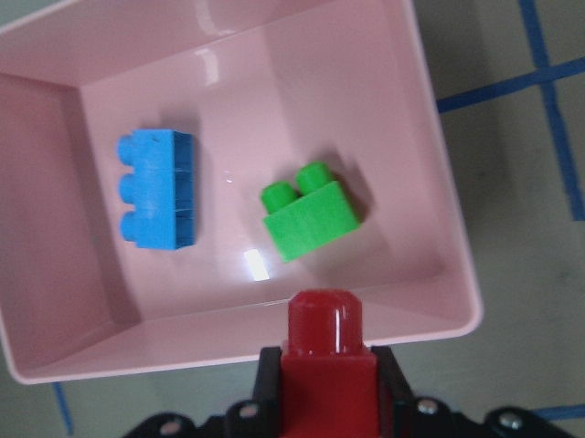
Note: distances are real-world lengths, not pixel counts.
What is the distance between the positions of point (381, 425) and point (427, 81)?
168 millimetres

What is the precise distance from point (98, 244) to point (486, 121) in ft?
1.131

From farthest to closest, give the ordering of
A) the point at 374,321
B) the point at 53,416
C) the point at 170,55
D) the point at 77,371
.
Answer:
the point at 53,416 → the point at 170,55 → the point at 77,371 → the point at 374,321

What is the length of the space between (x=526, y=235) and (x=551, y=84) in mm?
107

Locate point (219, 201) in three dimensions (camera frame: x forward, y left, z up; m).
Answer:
(0.360, 0.063, 0.015)

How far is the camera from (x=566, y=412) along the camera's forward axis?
0.305 metres

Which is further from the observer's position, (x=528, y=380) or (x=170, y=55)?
(x=170, y=55)

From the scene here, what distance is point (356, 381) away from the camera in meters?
0.146

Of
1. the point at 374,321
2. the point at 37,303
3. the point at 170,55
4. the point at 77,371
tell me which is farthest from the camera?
the point at 170,55

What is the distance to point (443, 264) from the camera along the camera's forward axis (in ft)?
1.038

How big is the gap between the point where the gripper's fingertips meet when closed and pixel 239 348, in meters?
0.125

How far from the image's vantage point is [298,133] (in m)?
0.338

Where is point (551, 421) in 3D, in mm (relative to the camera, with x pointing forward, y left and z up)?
(308, -188, -148)

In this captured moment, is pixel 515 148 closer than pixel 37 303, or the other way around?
pixel 515 148

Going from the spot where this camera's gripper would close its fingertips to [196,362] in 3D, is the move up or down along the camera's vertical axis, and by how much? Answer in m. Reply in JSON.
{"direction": "down", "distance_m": 0.032}

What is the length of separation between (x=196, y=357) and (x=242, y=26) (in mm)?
246

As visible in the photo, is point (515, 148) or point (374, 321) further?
point (515, 148)

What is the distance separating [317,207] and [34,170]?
0.241 m

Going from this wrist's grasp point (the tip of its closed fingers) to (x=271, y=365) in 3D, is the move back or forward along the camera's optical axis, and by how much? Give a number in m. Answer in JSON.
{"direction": "back", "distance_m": 0.019}

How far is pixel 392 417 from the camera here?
121mm

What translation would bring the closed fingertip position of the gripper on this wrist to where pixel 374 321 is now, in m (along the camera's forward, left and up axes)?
(0.105, -0.038, -0.007)

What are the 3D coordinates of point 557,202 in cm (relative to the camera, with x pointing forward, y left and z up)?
(29.7, -18.4, 1.2)

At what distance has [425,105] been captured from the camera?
0.229m

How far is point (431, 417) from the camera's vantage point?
0.107 metres

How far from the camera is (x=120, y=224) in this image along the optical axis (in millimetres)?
386

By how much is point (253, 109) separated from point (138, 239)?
0.460ft

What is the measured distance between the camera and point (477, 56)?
0.993 feet
